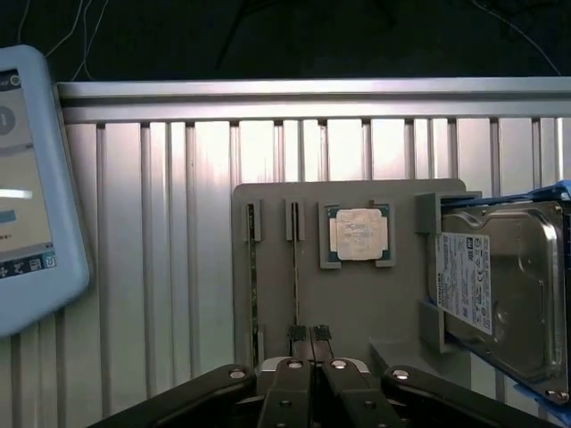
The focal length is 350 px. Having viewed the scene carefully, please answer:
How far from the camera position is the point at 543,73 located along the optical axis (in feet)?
3.84

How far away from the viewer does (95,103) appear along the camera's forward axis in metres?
0.31

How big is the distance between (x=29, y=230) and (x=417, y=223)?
0.32m

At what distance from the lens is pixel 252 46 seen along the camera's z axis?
3.647 ft

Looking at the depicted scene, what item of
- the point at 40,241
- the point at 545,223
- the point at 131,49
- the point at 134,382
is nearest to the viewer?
the point at 545,223

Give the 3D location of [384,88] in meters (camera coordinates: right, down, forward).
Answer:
(0.092, -0.119, 0.320)

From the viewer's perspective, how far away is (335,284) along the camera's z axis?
307mm

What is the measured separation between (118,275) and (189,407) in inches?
10.24

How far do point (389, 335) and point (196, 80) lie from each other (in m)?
0.29

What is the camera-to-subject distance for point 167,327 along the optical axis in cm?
31.2

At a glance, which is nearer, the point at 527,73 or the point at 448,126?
the point at 448,126

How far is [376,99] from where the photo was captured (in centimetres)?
32.1

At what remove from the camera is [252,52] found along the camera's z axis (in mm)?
1110

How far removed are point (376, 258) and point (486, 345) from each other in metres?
0.10

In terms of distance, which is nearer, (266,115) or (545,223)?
(545,223)

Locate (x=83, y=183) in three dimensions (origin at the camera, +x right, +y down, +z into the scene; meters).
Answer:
(-0.180, -0.031, 0.312)

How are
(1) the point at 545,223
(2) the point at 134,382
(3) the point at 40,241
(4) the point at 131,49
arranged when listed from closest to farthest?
1. (1) the point at 545,223
2. (3) the point at 40,241
3. (2) the point at 134,382
4. (4) the point at 131,49

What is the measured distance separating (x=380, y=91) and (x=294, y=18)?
3.148 ft

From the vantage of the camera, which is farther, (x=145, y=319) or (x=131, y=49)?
(x=131, y=49)

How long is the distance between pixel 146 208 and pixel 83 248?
0.06 m

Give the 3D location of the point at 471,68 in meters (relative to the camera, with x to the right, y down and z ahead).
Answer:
(0.617, -0.496, 1.147)

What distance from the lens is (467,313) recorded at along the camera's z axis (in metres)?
0.24

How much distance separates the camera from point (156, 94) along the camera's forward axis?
0.31m
